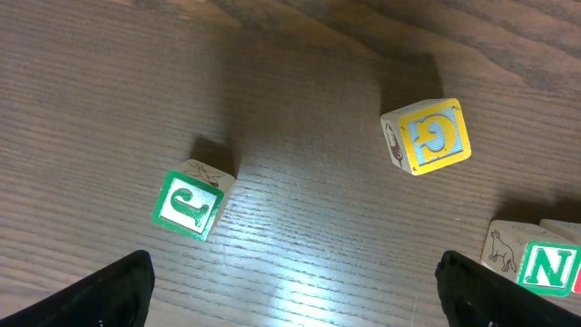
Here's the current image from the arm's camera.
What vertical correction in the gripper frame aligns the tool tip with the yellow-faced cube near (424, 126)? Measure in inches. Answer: Up: 1 inch.
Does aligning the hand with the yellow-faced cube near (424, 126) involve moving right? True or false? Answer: True.
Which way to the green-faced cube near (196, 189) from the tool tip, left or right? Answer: Left.
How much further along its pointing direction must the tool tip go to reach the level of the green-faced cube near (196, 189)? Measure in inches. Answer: ~2 inches.
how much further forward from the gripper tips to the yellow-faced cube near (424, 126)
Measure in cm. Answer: ~6 centimetres.
